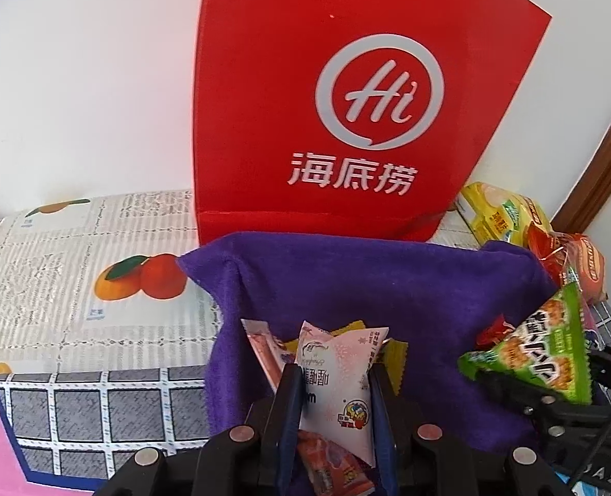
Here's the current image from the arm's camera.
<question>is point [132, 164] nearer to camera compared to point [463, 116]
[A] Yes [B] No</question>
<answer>[B]</answer>
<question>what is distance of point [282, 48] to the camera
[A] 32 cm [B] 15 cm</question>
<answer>[B]</answer>
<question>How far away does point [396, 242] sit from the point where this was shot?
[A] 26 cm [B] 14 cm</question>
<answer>[A]</answer>
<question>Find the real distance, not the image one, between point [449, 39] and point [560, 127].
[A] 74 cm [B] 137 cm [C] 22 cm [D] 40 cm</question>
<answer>[D]</answer>
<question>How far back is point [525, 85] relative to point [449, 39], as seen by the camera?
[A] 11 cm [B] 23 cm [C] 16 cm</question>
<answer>[C]</answer>
